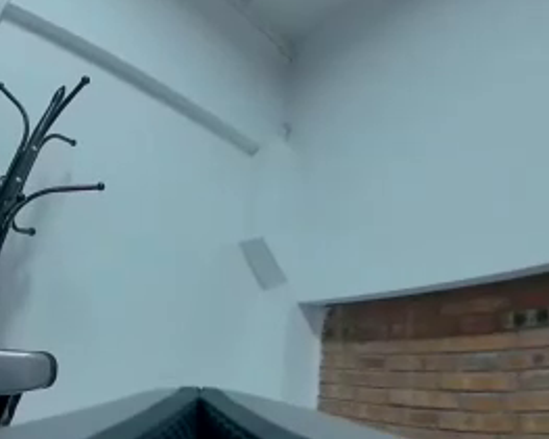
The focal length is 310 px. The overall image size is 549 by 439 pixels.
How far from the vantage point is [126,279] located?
0.911 meters

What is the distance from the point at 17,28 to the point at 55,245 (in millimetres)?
847

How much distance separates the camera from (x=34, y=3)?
0.825 m

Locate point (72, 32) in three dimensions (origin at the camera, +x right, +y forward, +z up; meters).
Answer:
(-0.717, 0.920, 0.723)

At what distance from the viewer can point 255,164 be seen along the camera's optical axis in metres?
1.412

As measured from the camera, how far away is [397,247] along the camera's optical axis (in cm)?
102.8

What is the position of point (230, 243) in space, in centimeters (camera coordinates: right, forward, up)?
(-17.6, 127.4, -9.8)

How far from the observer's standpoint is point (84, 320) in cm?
77.8

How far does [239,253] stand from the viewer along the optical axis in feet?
4.248

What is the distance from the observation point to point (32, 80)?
81.9cm

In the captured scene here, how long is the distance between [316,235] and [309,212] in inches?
4.47

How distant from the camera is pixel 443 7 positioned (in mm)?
1130

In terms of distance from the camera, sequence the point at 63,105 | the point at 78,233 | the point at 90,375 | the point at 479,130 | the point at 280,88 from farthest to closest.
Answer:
the point at 280,88 → the point at 479,130 → the point at 78,233 → the point at 90,375 → the point at 63,105

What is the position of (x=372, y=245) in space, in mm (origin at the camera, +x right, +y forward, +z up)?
(338, 1097, -87)

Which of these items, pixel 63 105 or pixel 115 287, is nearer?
pixel 63 105

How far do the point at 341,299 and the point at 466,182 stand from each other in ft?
1.838

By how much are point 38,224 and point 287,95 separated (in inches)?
55.98

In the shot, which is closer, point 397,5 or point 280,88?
point 397,5

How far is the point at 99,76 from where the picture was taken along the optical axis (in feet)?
3.344

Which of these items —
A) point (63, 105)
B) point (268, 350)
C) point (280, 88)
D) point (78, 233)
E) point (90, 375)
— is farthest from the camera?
point (280, 88)

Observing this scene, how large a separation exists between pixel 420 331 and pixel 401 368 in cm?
13.9

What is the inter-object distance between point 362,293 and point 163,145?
907 mm

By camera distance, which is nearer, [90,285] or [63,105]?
[63,105]
